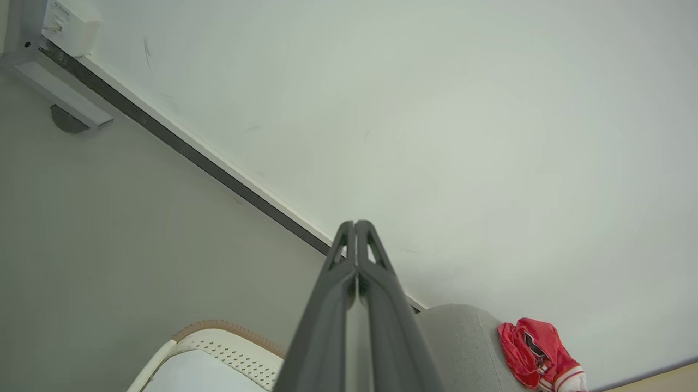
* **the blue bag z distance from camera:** No blue bag in view
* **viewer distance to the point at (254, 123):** 631 mm
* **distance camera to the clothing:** 534 mm
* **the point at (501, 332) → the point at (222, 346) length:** 565 mm
